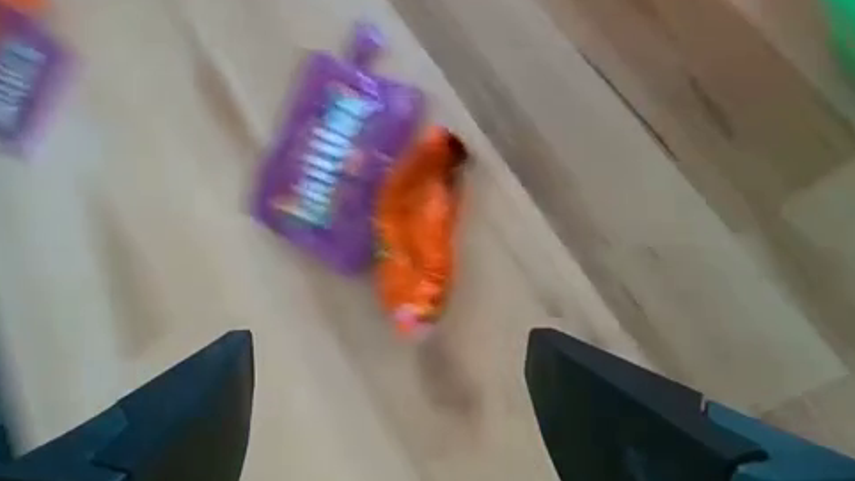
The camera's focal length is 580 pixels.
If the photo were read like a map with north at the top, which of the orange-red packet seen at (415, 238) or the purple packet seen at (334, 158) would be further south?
the orange-red packet

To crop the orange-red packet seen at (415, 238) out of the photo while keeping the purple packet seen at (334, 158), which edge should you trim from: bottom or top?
bottom

